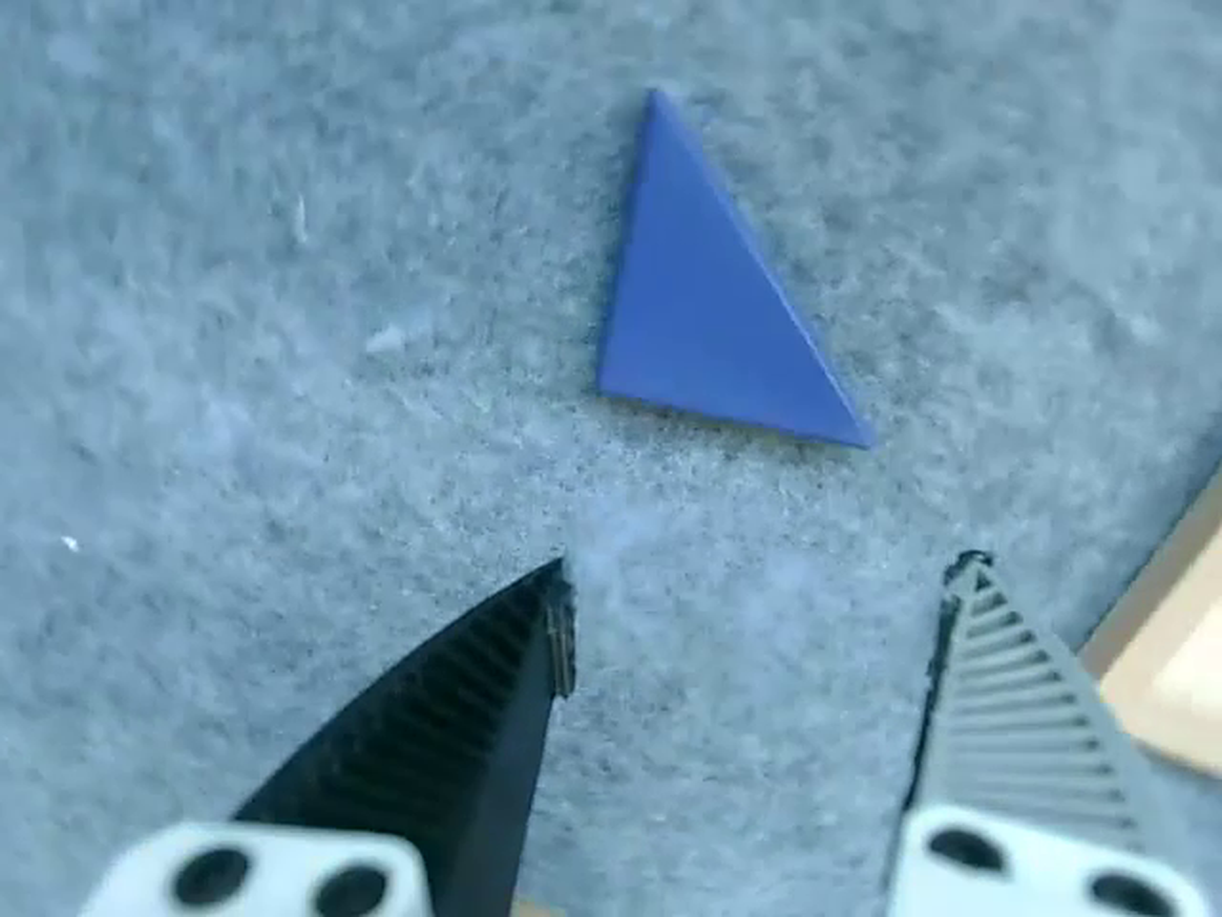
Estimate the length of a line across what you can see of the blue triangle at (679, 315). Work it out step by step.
Actual size: about 3.0 cm
Endpoints: (597, 365), (764, 265)
Size in pixels = sqrt((764 - 597)^2 + (365 - 265)^2) = 195 px
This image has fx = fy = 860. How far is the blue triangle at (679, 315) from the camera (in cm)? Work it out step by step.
Depth = focal length * actual size / size in pixels = 860 * 3.0 / 195 = 13.2 cm
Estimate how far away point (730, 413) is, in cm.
14.0
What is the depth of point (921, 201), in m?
0.14
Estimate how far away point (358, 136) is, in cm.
13.3
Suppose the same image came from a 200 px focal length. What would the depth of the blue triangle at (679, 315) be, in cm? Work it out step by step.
Depth = focal length * actual size / size in pixels = 200 * 3.0 / 195 = 3.1 cm
